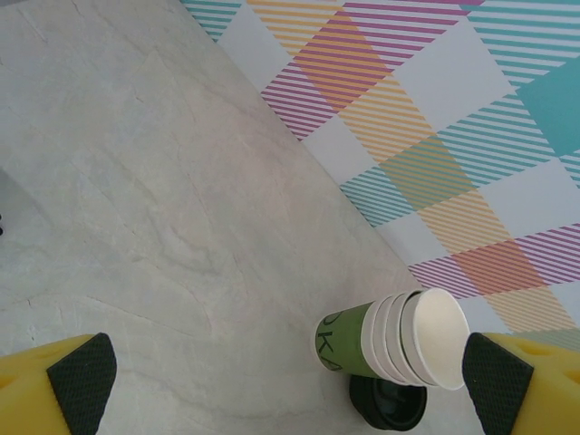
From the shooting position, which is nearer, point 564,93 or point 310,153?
point 564,93

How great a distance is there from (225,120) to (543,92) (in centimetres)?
34.2

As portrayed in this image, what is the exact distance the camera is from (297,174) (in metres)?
0.49

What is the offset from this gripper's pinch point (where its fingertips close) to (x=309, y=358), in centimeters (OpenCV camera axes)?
(2.8, 12.7, 32.0)

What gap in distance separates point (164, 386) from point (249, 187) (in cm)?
23.5

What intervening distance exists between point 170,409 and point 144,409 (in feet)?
0.07

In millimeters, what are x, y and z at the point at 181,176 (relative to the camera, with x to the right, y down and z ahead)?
(-113, -46, 389)

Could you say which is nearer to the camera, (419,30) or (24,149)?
(24,149)

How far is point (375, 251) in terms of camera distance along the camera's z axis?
1.779 feet

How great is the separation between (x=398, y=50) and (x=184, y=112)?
0.815ft

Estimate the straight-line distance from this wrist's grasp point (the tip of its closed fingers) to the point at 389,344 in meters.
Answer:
0.25

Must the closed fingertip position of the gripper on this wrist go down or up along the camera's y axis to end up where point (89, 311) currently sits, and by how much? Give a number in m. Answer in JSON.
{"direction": "down", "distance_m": 0.043}

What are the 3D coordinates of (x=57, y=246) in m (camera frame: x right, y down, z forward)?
(-0.193, 0.024, 0.299)

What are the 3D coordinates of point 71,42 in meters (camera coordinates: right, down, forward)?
(-0.220, -0.182, 0.362)

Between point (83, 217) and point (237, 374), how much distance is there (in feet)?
0.69

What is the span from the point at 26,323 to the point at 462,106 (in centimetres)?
45.3

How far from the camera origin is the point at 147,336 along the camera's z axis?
1.046 ft

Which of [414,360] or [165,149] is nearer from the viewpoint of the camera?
[414,360]

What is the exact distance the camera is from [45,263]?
0.29m

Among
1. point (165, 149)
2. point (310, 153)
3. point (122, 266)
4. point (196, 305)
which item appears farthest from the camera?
point (310, 153)

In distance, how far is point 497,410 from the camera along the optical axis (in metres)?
0.08

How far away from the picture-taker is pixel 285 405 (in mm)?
377

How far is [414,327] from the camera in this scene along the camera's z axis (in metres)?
0.30

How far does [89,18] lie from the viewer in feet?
1.25

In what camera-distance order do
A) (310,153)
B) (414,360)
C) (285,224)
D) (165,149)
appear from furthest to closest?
(310,153)
(285,224)
(165,149)
(414,360)

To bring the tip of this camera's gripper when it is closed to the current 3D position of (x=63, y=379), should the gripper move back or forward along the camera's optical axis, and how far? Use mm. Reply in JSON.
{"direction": "back", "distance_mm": 18}

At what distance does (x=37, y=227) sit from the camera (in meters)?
0.29
